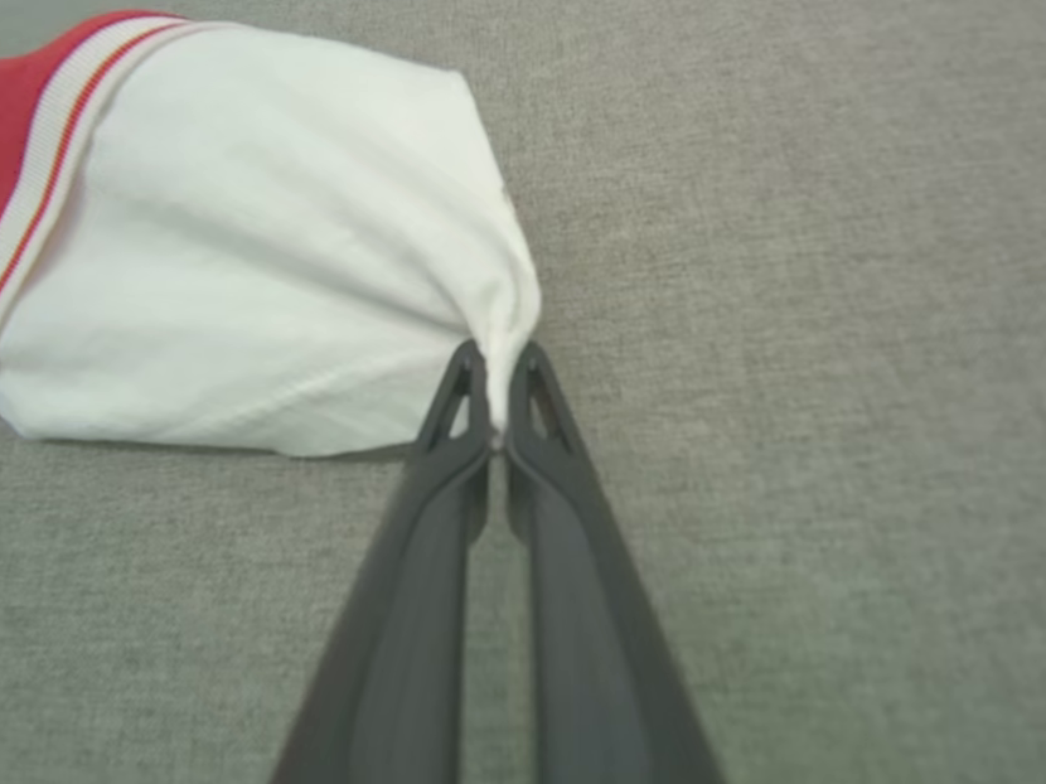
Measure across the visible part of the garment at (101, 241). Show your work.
Real size ≈ 9.2 cm
Endpoints: (77, 27), (124, 439)
Size in pixels = √((124 − 77)² + (439 − 27)²) = 415 px
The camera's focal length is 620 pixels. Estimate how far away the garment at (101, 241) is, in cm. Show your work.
Distance = focal length × real size / size in pixels = 620 × 9.2 / 415 = 13.7 cm
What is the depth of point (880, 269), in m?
0.12
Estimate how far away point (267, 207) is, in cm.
12.0
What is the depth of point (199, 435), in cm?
12.6
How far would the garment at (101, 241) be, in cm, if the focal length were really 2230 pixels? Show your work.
Distance = focal length × real size / size in pixels = 2230 × 9.2 / 415 = 49.4 cm
